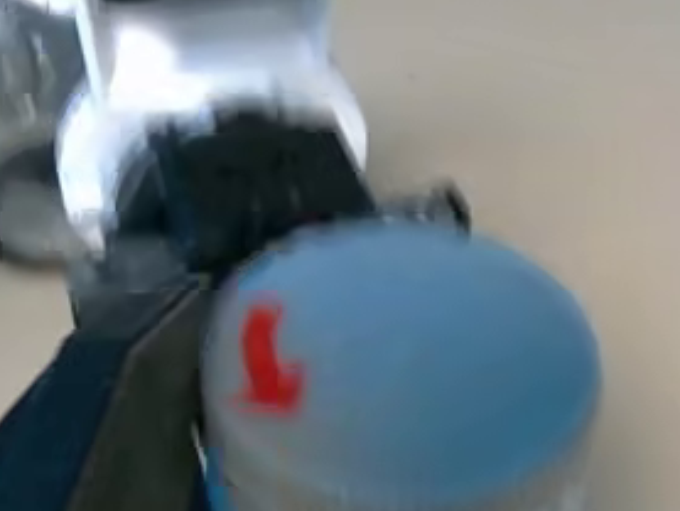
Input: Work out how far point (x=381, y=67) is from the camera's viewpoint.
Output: Approximately 50.9 cm
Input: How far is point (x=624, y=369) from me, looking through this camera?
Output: Approximately 34.7 cm
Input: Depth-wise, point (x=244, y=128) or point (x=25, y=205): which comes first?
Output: Point (x=244, y=128)
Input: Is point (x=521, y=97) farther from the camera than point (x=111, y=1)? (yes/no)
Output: Yes
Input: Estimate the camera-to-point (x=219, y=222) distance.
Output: Approximately 18.2 cm
